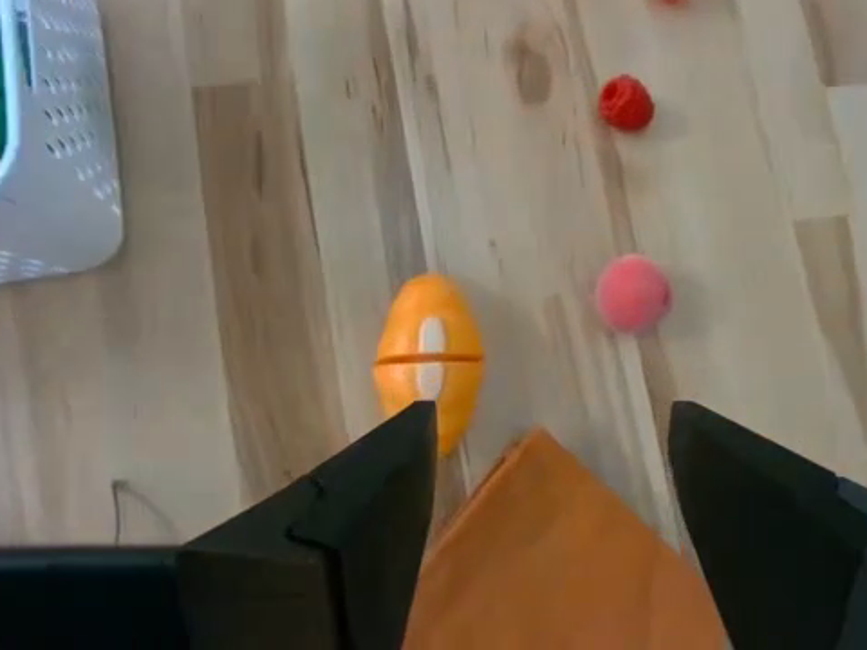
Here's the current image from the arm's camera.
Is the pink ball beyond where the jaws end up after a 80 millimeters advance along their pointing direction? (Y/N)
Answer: Y
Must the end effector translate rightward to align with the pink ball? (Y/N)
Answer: Y
